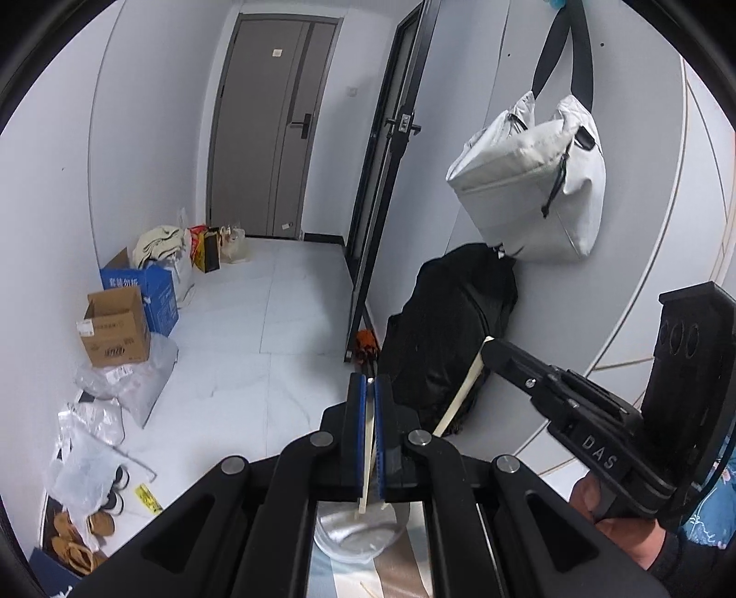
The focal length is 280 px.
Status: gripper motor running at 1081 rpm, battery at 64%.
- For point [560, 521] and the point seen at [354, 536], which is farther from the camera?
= point seen at [354, 536]
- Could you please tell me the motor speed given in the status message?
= The gripper motor is running at 1081 rpm.
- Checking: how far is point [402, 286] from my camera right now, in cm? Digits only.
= 110.0
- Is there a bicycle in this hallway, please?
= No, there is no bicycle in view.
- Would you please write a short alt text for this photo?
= A robotic gripper holds a pale stick in a narrow white hallway with boxes, bags and shoes along the left wall.
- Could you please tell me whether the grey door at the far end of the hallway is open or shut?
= The grey door at the far end is shut.
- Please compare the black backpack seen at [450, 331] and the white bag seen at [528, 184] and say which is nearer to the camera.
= white bag
